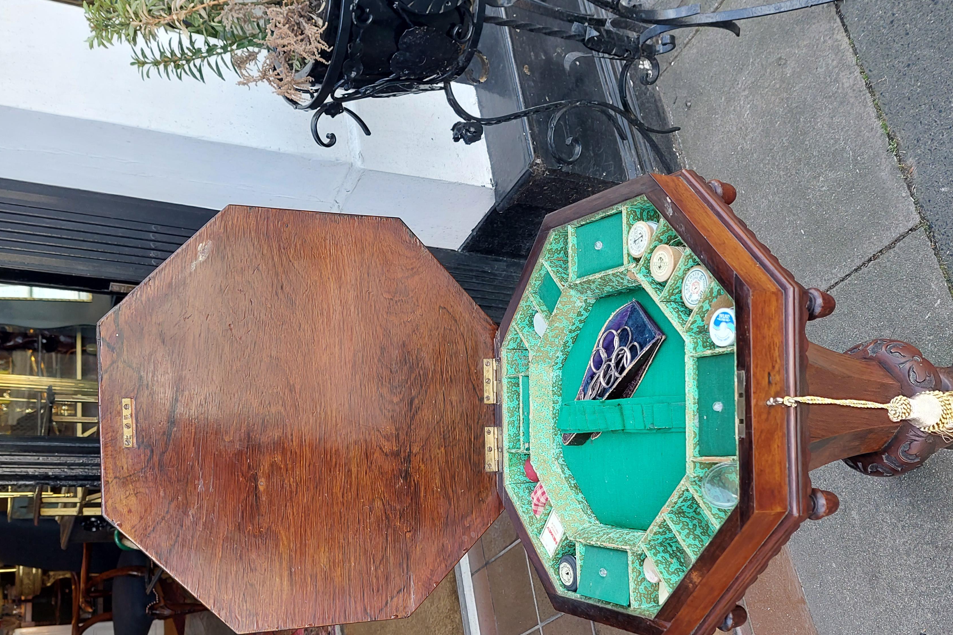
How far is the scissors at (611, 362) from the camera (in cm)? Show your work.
Edge pixels: (626, 325), (591, 399)
Real span across the view ≈ 14.3 cm
Span in pixels = √((626 − 591)² + (399 − 325)²) = 82 px
Focal length ≈ 830 px
Depth = focal length × real span ÷ span in pixels = 830 × 14.3 ÷ 82 = 144.7 cm
